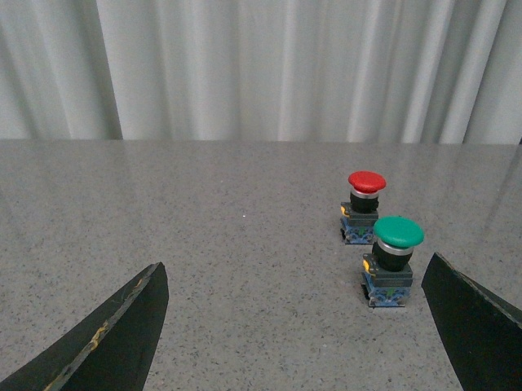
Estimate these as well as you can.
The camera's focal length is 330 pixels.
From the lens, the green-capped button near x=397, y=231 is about twenty-six centimetres away.
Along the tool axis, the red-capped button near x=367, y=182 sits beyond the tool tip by twenty-two centimetres.
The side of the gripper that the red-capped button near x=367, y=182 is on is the right.
